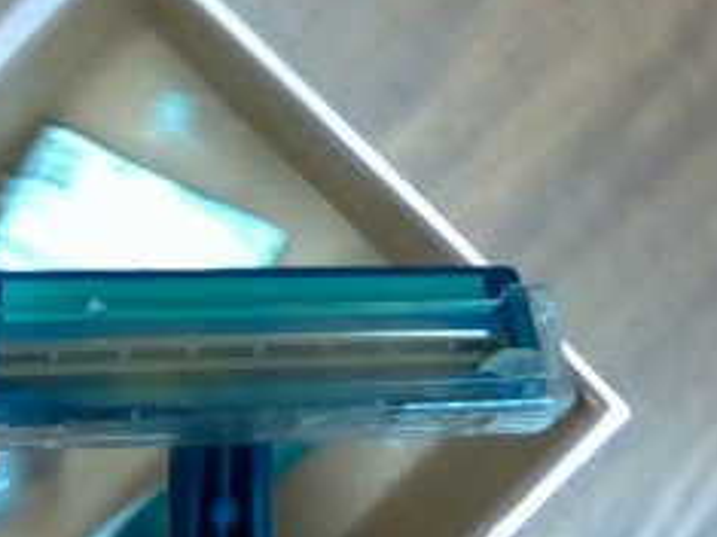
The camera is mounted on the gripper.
Is it the spot at pixel (19,401) or the spot at pixel (132,93) that's closer to the camera?

spot at pixel (19,401)

What's the distance from my viewpoint to the spot at pixel (404,7)? In mm, please. A rough figure will do. Number only.

369

Depth reading at the spot at pixel (608,456)? In mm, please. A rough figure will do. Number only.

379

how far away is the spot at pixel (547,462) from the camera in this shot
In mm, please. A rough figure will do. Number only.

275

which is nearer, the spot at pixel (19,373) or the spot at pixel (300,25)

spot at pixel (19,373)

Between the spot at pixel (19,373) and the spot at pixel (547,462), what's the distance? In mm, please. A rough figure will do. Number only.

221

If you stretched a string from the spot at pixel (300,25) straight to the spot at pixel (132,93), how long would it be? In mm, please. A rough figure will do. Number only.

65

